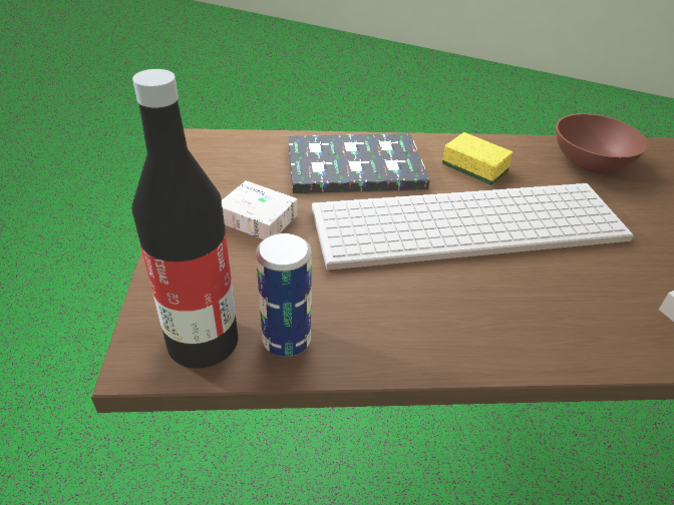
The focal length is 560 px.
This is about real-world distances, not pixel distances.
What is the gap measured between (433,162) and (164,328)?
532 mm

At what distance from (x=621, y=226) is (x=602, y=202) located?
62mm

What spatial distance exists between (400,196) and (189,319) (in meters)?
0.389

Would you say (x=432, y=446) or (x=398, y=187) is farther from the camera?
(x=432, y=446)

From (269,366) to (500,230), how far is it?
369 mm

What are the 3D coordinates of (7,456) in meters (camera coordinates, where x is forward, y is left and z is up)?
(1.378, 0.793, -0.492)

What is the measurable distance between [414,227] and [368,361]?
22.6 centimetres

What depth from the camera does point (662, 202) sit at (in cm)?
85.4

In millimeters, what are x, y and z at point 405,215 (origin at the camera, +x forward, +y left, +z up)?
(776, -96, 51)

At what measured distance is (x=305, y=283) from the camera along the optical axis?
1.783ft

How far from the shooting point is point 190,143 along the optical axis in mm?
932

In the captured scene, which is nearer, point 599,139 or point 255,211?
point 255,211

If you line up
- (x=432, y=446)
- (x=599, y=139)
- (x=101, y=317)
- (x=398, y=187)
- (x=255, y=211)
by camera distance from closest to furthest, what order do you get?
1. (x=255, y=211)
2. (x=398, y=187)
3. (x=599, y=139)
4. (x=432, y=446)
5. (x=101, y=317)

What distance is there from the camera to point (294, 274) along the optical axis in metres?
0.524

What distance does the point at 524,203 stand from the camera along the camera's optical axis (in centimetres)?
81.0

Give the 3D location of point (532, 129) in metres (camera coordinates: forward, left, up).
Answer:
(2.736, -0.963, 0.606)

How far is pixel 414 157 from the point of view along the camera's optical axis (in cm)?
89.4

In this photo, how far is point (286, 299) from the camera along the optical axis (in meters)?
0.543

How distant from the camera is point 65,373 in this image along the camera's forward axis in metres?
1.565

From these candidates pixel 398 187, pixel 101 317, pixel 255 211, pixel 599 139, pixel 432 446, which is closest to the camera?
pixel 255 211

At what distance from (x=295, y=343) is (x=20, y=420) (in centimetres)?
119.7

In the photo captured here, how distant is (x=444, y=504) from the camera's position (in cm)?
131.5

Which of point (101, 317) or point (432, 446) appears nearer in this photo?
point (432, 446)
